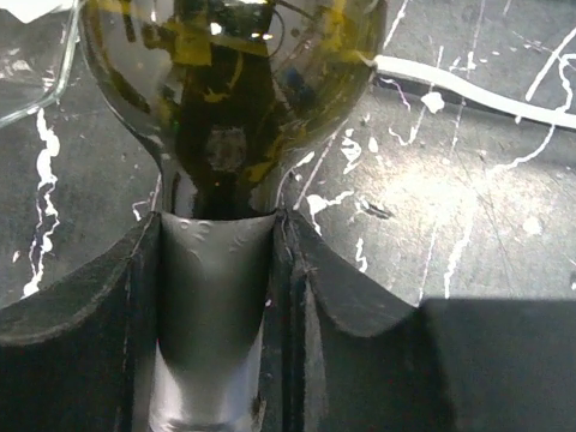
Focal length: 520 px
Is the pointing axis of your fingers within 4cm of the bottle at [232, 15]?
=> no
